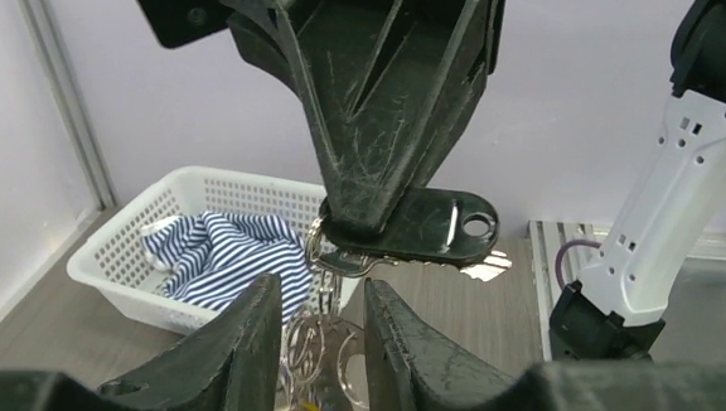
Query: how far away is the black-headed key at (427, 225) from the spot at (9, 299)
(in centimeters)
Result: 81.2
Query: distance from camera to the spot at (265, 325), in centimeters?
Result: 11.0
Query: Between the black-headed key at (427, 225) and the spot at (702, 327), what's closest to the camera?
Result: black-headed key at (427, 225)
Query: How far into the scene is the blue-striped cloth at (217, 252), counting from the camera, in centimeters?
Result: 71.5
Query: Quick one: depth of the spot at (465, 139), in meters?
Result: 0.790
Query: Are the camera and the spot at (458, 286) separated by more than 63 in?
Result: no
